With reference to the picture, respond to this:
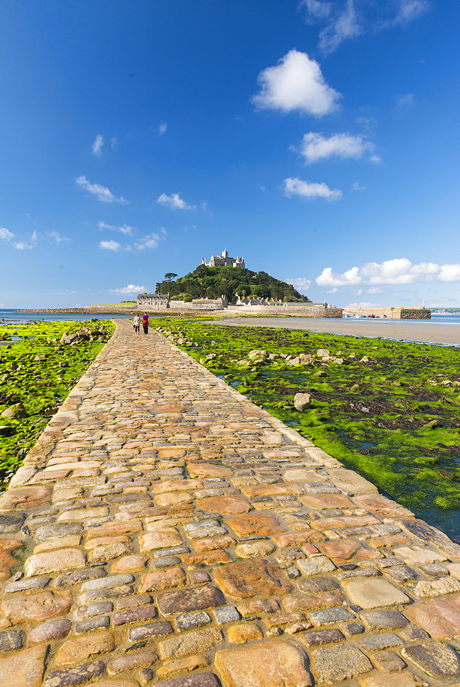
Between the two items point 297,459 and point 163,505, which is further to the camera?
point 297,459

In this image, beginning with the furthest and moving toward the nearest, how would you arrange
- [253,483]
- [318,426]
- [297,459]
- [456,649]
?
[318,426] → [297,459] → [253,483] → [456,649]

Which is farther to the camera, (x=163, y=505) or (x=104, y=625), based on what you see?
(x=163, y=505)

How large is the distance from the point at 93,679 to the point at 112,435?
4024 mm

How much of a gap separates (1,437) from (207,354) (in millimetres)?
10444

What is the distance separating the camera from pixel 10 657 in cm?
206

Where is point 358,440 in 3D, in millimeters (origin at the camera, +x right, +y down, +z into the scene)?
(2225, 1672, 6406)

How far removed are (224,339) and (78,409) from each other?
17591 millimetres

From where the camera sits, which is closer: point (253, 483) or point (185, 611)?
point (185, 611)

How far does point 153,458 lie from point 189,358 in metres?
9.62

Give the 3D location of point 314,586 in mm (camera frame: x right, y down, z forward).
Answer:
(611, 1757, 2676)

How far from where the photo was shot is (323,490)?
167 inches

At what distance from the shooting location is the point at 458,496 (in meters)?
4.47

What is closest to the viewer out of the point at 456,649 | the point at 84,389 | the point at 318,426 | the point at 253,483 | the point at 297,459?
the point at 456,649

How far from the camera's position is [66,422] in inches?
249

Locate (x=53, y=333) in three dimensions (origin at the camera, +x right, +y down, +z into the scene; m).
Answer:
(-14.94, -0.84, 31.30)

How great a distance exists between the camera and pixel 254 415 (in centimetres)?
723

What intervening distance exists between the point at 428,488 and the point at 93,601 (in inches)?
160

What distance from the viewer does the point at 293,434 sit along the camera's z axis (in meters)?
6.25

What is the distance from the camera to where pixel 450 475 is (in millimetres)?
4980

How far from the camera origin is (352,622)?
7.73ft

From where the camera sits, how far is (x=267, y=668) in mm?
2027

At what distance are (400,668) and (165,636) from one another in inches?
52.8
